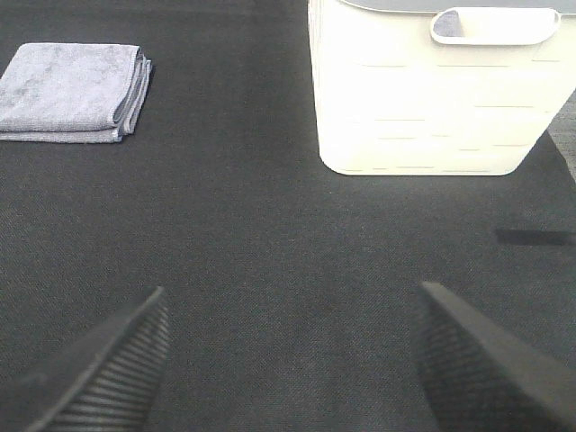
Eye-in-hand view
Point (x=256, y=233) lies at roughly 42 centimetres from the camera.
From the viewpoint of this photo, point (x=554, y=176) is 46 centimetres away.
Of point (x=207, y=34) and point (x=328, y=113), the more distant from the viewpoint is point (x=207, y=34).
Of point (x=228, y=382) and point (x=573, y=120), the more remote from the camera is point (x=573, y=120).
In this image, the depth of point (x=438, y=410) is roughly 10 centimetres.
